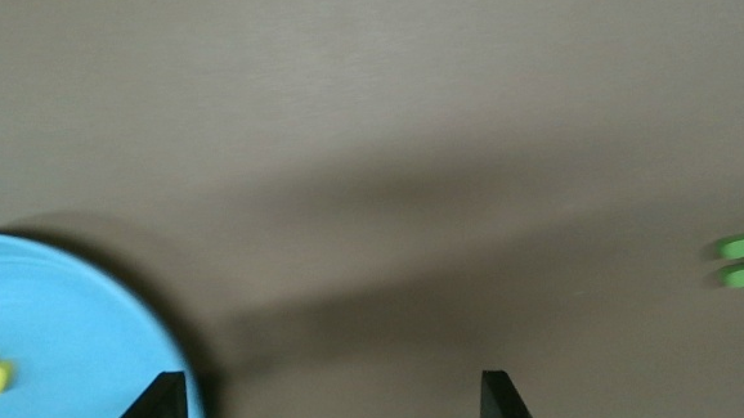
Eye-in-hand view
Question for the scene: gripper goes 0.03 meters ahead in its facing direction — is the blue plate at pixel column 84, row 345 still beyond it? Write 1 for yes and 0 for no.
1
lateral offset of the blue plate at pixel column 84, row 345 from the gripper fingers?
Left 12.9 centimeters
